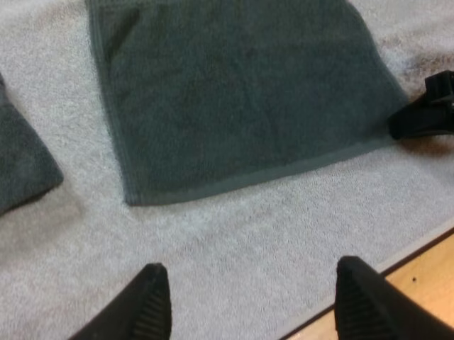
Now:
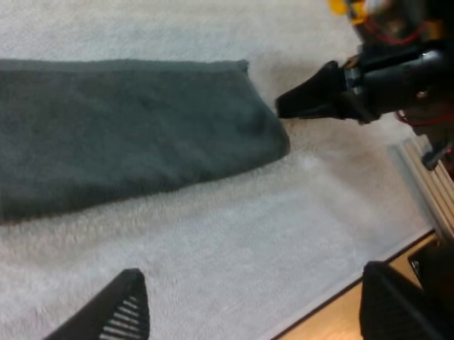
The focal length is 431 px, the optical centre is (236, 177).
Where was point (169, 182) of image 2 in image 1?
[292, 120]
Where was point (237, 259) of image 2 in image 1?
[365, 184]
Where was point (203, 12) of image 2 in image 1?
out of view
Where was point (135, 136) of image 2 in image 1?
[256, 83]
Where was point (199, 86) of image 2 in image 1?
[312, 19]
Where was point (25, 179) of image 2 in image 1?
[172, 136]
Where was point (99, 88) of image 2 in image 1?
[220, 45]
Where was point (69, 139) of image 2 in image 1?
[201, 97]
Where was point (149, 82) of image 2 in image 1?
[263, 28]
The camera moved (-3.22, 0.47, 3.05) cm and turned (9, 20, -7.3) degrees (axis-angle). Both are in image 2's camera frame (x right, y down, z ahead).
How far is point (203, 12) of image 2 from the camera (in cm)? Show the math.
In image 1: out of view, so can't triangulate
Depth by eye ≈ 52.3 cm
